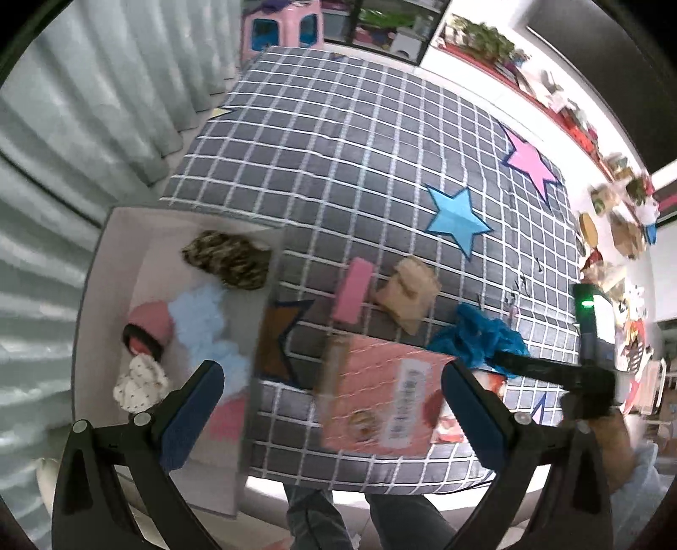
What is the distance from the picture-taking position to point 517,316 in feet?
1.094

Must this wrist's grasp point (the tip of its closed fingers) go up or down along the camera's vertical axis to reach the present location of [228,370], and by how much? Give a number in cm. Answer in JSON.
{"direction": "down", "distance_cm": 4.2}

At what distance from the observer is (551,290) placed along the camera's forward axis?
0.357 metres

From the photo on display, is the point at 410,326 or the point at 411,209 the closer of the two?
the point at 410,326

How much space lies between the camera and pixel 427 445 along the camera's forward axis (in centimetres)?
14.6

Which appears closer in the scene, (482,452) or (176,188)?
(482,452)

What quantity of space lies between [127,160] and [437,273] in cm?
94.5

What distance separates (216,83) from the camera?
85.4 cm

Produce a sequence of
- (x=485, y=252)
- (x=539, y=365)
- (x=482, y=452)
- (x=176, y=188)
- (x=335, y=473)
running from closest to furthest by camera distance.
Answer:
(x=482, y=452) < (x=539, y=365) < (x=335, y=473) < (x=176, y=188) < (x=485, y=252)

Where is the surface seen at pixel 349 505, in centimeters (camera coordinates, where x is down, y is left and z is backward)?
(79.9, -6.1, -70.5)

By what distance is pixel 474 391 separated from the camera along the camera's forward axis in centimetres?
7.9

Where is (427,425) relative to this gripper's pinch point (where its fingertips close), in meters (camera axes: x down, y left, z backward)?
(0.058, -0.064, -0.018)

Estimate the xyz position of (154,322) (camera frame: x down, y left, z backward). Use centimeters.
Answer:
(3.7, 19.1, -23.1)

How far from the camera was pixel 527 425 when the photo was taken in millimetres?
56

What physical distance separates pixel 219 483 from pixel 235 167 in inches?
15.57

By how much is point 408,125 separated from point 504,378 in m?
0.414

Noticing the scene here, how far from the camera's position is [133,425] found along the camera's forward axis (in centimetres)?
5.5

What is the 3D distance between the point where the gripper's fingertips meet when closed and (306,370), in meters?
0.168

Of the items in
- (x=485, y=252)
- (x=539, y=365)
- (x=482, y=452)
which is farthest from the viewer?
(x=485, y=252)

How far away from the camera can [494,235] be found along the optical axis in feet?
1.163

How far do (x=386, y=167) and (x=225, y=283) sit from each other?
0.271 metres

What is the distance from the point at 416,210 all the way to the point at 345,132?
0.530ft

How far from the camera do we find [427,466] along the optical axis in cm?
27.1

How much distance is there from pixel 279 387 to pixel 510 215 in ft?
1.480

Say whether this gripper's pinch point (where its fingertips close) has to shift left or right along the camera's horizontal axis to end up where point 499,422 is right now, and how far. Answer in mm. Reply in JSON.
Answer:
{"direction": "right", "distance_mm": 53}

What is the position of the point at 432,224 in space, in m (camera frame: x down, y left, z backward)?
(-0.090, -0.141, -0.340)

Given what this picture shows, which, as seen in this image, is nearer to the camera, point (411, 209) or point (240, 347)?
point (240, 347)
